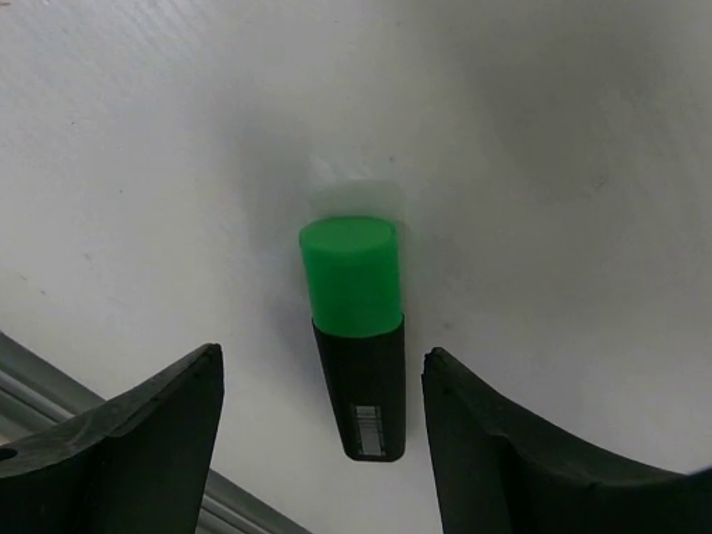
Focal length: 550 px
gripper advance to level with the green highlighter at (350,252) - 1.8 cm
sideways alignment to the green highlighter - 0.8 cm right
